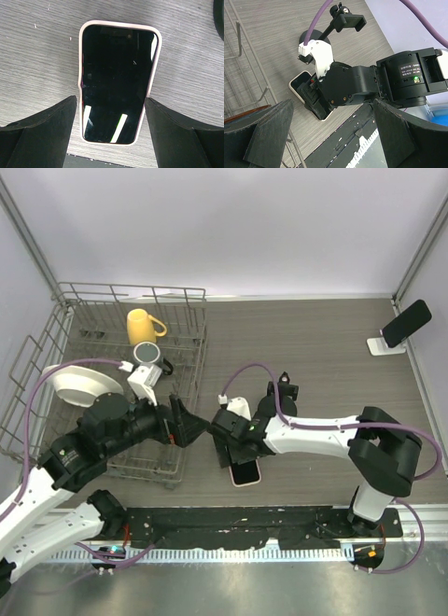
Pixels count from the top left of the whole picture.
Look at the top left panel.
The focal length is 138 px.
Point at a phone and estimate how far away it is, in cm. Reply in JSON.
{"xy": [117, 80], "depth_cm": 14.7}
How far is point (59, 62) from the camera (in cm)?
14.6
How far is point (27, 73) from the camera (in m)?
0.152
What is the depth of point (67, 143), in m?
0.122
